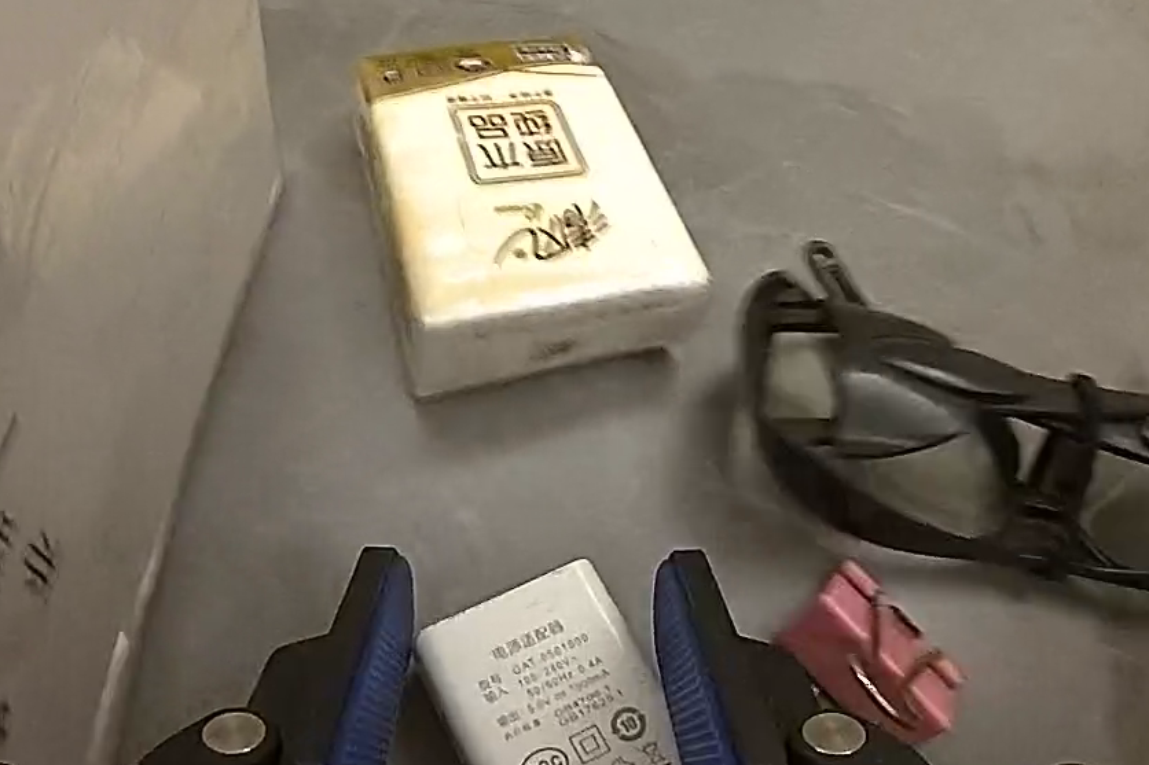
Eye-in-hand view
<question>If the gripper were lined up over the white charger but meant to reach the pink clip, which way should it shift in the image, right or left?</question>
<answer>right</answer>
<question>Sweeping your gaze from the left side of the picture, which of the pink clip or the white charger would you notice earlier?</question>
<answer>the white charger</answer>
